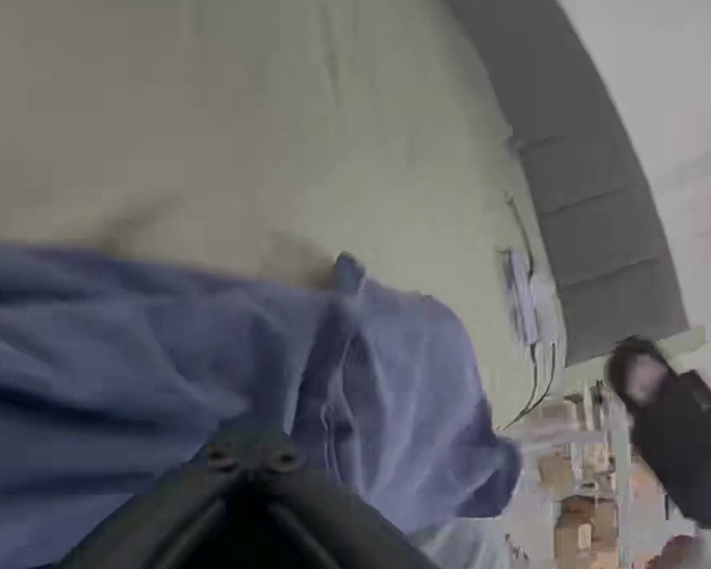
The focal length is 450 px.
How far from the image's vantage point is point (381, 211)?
14.13 inches

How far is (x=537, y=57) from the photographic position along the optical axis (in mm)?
984

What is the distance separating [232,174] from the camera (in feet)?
0.699

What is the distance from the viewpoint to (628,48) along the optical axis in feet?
5.709

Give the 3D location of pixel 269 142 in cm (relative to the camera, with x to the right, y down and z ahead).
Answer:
(-4.7, -8.1, 24.7)

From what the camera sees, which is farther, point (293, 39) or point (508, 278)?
point (508, 278)

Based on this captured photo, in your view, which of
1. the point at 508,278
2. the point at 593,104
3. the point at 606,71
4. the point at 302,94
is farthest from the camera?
the point at 606,71

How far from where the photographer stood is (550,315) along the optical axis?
85.2cm

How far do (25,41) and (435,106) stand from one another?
55.2 cm

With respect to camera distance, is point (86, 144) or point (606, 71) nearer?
point (86, 144)

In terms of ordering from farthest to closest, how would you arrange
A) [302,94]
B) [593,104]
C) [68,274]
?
[593,104] → [302,94] → [68,274]

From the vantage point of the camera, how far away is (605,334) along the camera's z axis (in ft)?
2.937

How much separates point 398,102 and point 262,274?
13.00 inches

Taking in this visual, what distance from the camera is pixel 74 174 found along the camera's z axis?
5.35 inches

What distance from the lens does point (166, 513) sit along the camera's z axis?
2.76 inches

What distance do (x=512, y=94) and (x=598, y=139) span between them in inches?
9.20

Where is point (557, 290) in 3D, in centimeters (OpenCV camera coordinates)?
(44.1, 2.1, 93.7)

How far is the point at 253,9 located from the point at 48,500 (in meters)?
0.303

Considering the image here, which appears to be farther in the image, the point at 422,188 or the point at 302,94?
the point at 422,188

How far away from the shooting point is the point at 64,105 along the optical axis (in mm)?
135

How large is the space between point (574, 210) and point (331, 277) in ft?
2.810

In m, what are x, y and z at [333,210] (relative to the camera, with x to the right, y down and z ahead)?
(-0.014, -0.048, 0.292)

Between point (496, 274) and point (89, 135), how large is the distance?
0.594m
